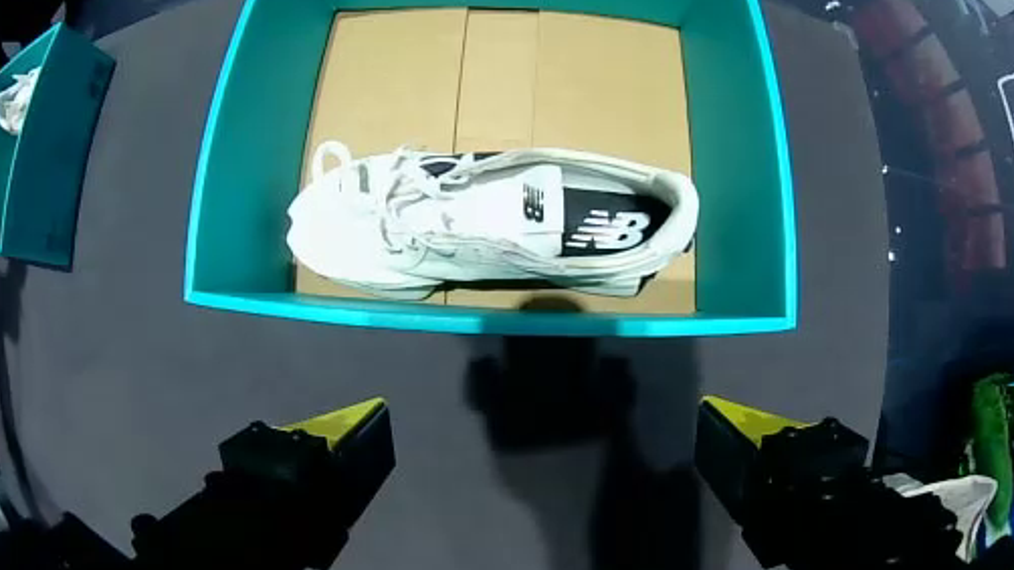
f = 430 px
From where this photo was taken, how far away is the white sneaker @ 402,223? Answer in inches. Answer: That's 10.1 in.
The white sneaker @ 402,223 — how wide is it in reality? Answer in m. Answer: That'd be about 0.075 m.
